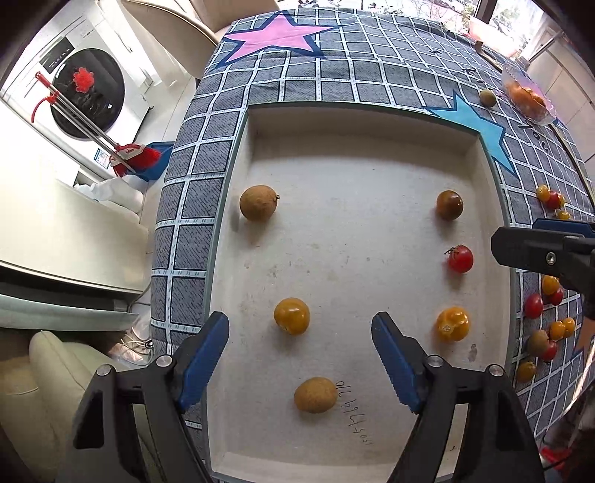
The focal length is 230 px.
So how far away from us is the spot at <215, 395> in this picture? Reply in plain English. About 12.4cm from the camera.
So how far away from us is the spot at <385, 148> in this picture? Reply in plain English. About 17.0cm from the camera.
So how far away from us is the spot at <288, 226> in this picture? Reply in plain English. About 16.1cm from the camera.
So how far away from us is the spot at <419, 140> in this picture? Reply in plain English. About 16.6cm from the camera.
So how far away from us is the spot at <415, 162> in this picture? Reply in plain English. About 16.6cm from the camera.
